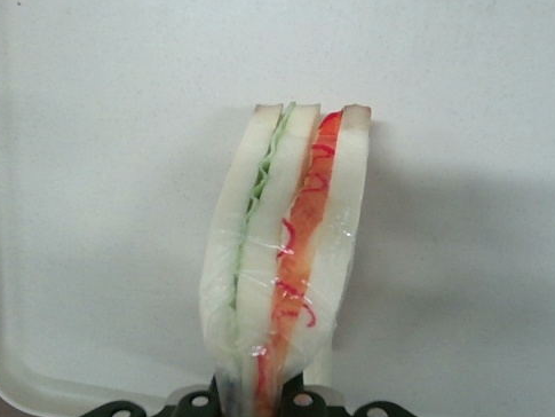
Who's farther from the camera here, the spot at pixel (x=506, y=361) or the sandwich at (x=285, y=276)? spot at pixel (x=506, y=361)
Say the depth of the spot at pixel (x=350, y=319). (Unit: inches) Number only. 9.0
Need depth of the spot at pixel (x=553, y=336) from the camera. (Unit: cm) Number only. 21.6
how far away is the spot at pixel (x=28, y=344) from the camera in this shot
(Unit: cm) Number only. 25.9
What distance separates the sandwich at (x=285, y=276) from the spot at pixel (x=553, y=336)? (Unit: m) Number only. 0.166
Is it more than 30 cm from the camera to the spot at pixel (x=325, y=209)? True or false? False.
